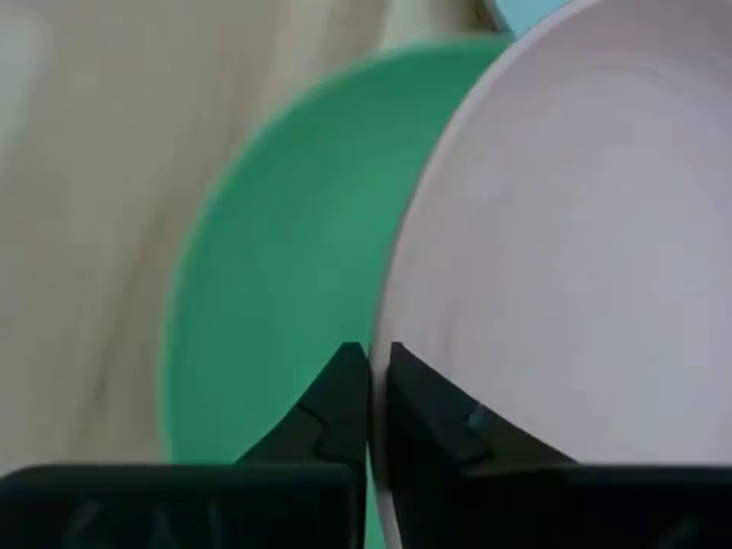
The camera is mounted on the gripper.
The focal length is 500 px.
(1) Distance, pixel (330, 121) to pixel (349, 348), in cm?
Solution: About 11.0 centimeters
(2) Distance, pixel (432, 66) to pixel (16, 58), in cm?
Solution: About 17.2 centimeters
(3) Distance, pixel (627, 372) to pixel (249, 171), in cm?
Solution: About 13.2 centimeters
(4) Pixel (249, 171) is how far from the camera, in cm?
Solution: About 17.2 centimeters
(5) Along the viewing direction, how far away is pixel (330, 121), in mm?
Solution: About 184 millimeters
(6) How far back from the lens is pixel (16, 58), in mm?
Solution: About 193 millimeters
